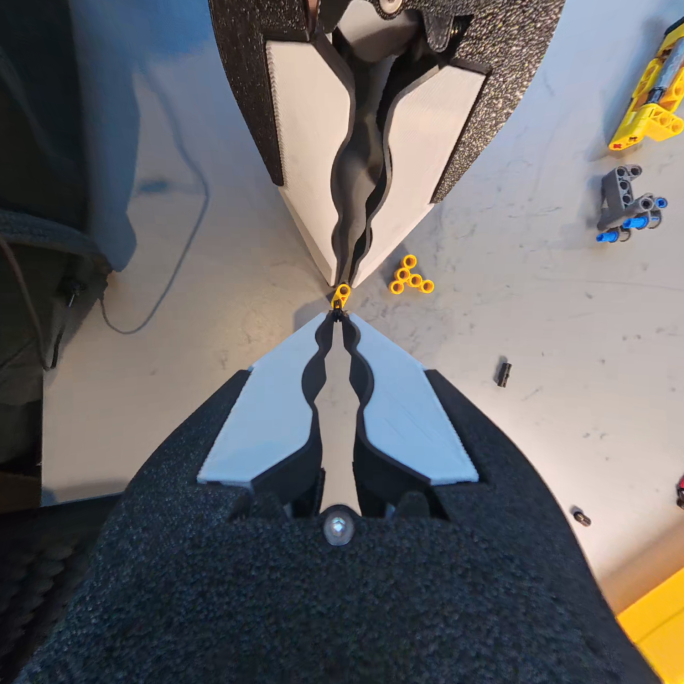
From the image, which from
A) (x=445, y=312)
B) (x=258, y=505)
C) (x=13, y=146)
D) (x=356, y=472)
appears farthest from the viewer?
(x=445, y=312)

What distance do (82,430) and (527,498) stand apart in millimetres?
238

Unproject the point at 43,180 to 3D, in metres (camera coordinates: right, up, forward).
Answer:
(-0.127, 0.069, 0.122)

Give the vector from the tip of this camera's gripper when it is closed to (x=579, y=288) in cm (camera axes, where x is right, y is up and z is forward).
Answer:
(15.0, 2.0, 2.8)

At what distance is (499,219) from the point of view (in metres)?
0.169

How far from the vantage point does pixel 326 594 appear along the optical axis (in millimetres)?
44

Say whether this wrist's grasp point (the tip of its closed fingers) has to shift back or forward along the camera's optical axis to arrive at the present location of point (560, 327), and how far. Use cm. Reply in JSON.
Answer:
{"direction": "forward", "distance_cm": 3.3}

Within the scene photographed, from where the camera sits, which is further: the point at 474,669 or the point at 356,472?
the point at 356,472

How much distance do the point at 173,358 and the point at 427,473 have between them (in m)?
0.167

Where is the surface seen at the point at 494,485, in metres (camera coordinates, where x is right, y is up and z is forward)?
(0.033, -0.031, 0.062)

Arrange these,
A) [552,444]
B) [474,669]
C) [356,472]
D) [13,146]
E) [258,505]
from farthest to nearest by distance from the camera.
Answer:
1. [552,444]
2. [13,146]
3. [356,472]
4. [258,505]
5. [474,669]

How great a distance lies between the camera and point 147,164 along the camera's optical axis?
0.153 meters

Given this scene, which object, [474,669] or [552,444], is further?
[552,444]

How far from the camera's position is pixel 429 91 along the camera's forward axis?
0.088 m

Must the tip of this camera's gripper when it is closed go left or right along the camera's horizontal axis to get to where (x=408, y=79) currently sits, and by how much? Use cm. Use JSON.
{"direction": "right", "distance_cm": 2.1}

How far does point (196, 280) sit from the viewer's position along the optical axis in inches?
6.58

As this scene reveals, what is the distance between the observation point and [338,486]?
20.2 cm

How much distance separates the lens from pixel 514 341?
0.186m

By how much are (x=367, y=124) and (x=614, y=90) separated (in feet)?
0.453

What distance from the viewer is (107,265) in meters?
0.156

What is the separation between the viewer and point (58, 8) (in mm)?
127

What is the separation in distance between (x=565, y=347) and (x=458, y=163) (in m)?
0.151

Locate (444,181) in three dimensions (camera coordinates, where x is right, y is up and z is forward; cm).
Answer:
(3.9, 6.1, 11.0)

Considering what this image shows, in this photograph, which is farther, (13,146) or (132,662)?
(13,146)

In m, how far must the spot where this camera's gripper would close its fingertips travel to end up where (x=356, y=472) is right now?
0.089

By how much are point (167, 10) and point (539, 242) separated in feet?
0.754

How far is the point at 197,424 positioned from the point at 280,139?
9.6cm
